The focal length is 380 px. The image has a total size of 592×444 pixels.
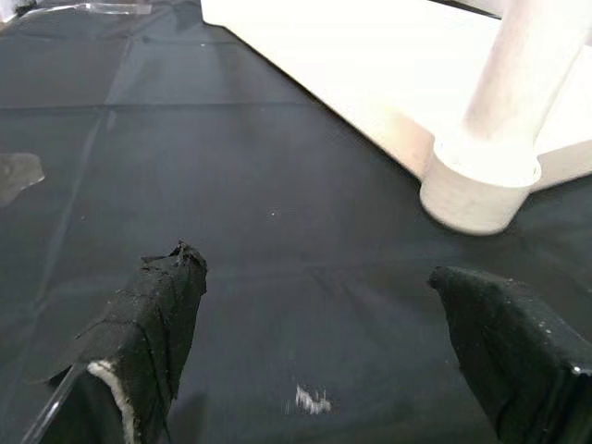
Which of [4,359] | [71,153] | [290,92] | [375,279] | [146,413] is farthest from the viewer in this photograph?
[290,92]

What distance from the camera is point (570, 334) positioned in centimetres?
6.6

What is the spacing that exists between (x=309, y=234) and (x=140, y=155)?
0.15m

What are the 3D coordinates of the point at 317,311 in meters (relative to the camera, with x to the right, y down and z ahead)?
(0.009, 0.044, 0.184)

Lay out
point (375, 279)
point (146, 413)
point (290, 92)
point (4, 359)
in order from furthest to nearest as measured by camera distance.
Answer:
point (290, 92), point (375, 279), point (4, 359), point (146, 413)

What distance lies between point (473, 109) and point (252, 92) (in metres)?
0.23

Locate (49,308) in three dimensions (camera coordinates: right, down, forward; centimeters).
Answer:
(-11.6, 4.0, 17.2)

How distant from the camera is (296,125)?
331 millimetres

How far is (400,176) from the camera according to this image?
0.911 feet

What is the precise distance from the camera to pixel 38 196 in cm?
23.2

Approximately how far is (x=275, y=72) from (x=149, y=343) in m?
0.40

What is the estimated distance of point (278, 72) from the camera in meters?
0.42

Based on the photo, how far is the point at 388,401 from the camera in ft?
0.50

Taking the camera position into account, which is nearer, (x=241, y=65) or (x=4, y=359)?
(x=4, y=359)

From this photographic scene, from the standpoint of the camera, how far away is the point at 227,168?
0.892 feet

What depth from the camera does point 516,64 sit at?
0.19m

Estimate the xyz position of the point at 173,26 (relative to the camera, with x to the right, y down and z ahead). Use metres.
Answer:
(-0.181, -0.283, 0.538)

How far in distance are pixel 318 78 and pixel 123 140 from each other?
0.599ft

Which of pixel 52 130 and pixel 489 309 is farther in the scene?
pixel 52 130

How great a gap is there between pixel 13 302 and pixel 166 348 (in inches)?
5.72

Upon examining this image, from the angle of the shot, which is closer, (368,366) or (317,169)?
(368,366)

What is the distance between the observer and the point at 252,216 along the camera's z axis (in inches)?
9.20

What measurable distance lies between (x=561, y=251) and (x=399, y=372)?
144mm
